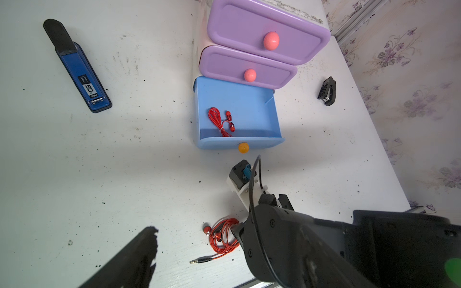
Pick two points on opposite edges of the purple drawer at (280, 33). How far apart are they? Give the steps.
Real size ≈ 19.0 cm
Endpoints: (209, 14), (324, 46)
Apparent size = √((324 - 209)² + (46 - 14)²) = 119 px
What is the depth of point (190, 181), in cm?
33.1
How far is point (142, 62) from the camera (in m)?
0.376
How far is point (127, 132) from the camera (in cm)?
31.9
